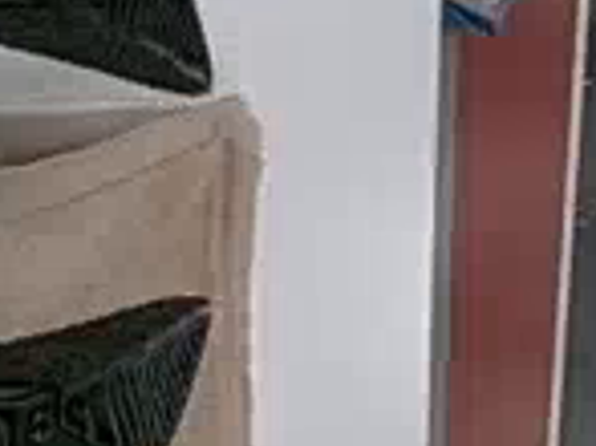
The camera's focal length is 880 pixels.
please estimate depth for pixel (387, 370)
Tell me briefly.
=> Close to 49.2 centimetres.
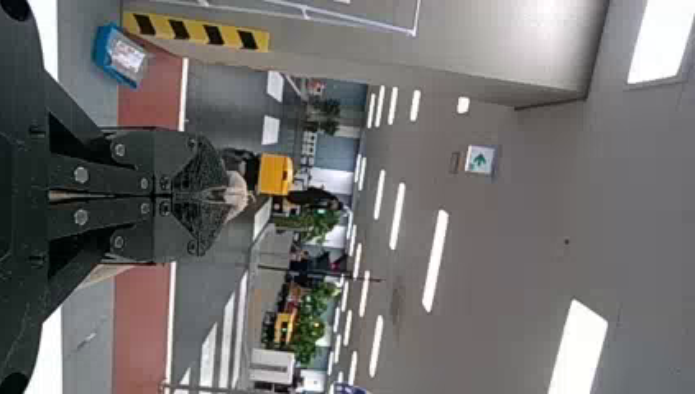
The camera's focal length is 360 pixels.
please estimate depth for pixel (664, 119)
Tell me briefly.
=> Close to 158.9 centimetres.
